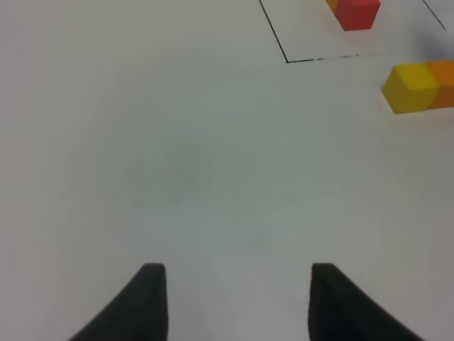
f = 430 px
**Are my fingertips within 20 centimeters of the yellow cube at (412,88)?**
no

